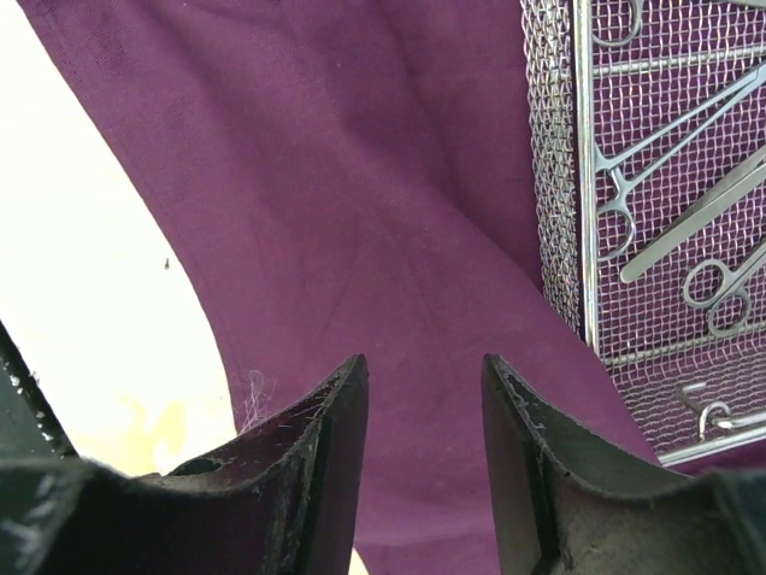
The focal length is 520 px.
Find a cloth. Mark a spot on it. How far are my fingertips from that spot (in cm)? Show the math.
Where the fingertips would meet: at (424, 364), depth ~ 14.9 cm
Cloth: at (312, 121), depth ~ 20.3 cm
Ahead = object depth - fingertip depth = 20.3 - 14.9 = 5.4 cm
Right of the fingertips ~ -4.5 cm
Down from the fingertips ~ -8.7 cm
Total distance = sqrt(ahead**2 + right**2 + down**2) = sqrt(5.4**2 + (-4.5)**2 + (-8.7)**2) = 11.2 cm
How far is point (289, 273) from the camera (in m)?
0.234
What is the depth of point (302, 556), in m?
0.069
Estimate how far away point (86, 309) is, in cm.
22.3
